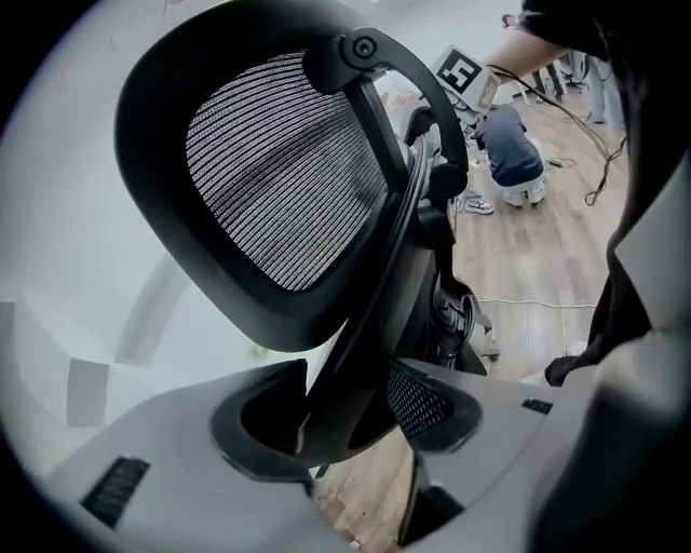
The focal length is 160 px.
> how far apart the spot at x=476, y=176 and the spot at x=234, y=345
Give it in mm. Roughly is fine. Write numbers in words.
two thousand six hundred thirty-nine millimetres
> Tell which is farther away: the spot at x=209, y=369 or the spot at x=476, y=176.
the spot at x=476, y=176
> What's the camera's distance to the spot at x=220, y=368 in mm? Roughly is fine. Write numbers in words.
seven hundred forty-one millimetres
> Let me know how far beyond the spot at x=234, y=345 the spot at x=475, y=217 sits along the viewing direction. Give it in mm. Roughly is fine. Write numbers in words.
three hundred fifty-five millimetres
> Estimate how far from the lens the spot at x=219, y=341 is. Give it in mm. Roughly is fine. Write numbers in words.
seven hundred seventy-three millimetres
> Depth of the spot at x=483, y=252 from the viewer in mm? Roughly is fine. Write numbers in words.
one thousand fourteen millimetres
